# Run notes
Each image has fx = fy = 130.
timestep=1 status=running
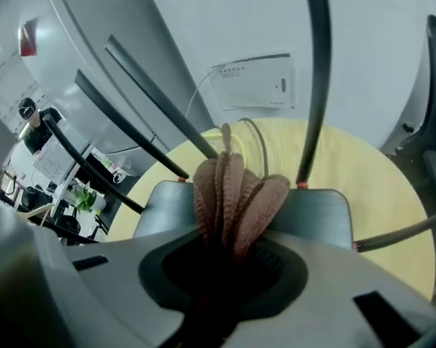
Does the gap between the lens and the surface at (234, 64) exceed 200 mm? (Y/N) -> Y
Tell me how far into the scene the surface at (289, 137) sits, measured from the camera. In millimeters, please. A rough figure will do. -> ~210 mm
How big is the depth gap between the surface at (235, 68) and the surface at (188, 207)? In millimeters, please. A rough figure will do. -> ~206 mm
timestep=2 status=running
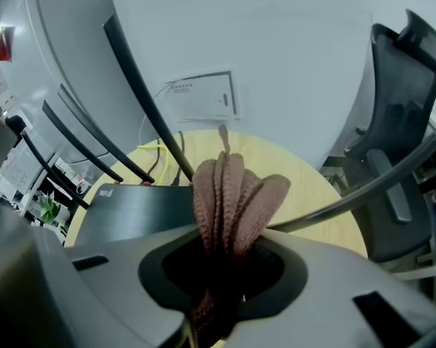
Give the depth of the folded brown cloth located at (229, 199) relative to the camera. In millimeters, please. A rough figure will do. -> ~82 mm
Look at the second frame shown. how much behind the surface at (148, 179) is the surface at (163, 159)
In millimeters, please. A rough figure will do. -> ~81 mm
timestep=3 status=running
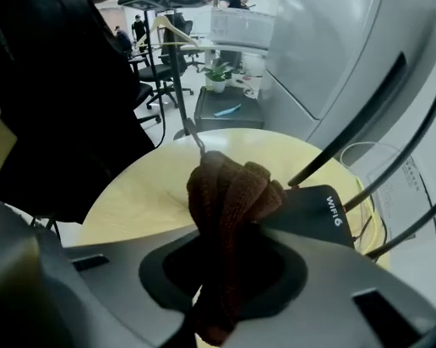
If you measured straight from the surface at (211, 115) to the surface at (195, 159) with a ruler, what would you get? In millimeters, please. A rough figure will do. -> ~494 mm
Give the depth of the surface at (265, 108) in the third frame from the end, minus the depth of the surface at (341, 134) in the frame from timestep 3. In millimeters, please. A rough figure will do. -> 370 mm
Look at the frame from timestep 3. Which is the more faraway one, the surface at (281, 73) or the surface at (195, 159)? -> the surface at (281, 73)
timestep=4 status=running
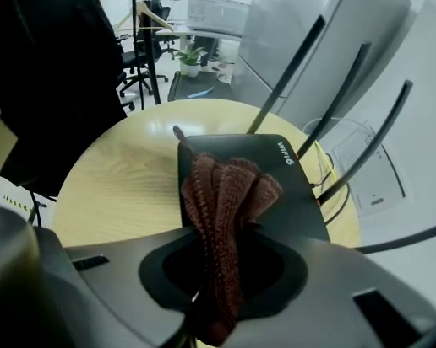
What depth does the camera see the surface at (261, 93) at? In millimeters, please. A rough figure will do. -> ~483 mm
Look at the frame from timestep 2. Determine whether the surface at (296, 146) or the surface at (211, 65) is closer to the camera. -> the surface at (211, 65)
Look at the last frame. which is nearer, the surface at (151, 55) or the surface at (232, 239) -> the surface at (232, 239)
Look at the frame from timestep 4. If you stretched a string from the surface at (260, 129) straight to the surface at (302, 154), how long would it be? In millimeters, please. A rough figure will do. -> ~115 mm
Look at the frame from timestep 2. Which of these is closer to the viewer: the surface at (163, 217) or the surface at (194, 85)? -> the surface at (163, 217)
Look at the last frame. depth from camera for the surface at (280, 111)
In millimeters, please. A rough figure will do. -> ~483 mm
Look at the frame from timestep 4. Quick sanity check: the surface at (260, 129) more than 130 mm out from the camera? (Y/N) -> Y
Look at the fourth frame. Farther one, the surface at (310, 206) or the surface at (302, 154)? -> the surface at (302, 154)
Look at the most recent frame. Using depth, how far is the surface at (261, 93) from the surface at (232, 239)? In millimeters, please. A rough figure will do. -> ~602 mm
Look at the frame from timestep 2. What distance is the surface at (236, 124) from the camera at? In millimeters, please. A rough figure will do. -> ~558 mm
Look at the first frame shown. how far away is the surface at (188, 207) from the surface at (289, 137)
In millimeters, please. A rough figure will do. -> ~212 mm
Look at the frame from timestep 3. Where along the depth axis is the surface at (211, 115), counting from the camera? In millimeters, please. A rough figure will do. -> ~625 mm
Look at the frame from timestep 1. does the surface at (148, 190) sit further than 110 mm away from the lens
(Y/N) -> Y
